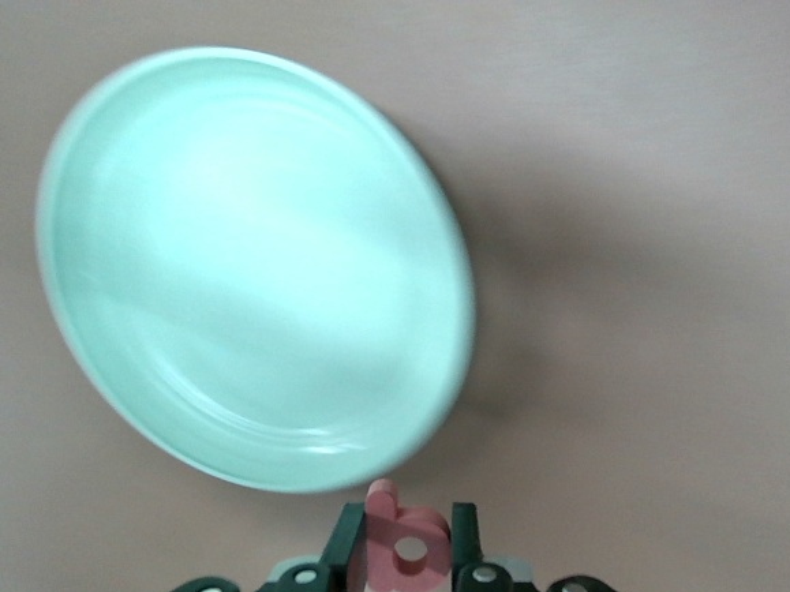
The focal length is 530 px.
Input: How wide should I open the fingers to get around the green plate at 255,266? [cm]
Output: Probably around 19.7cm.
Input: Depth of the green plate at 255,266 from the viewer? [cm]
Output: 24.5cm from the camera.
